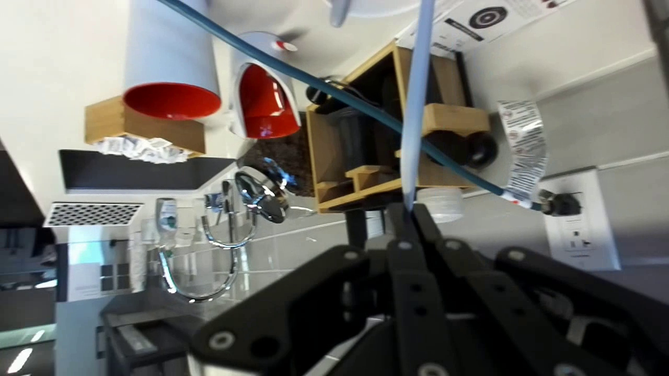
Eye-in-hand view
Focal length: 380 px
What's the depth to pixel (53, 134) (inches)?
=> 28.7 inches
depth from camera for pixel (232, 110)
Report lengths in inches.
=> 17.8 inches
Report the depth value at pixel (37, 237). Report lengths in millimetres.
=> 6046 millimetres
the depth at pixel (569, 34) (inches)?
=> 17.2 inches
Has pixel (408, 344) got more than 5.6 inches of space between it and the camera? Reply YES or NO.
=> NO
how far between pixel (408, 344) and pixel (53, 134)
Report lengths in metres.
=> 0.868 metres
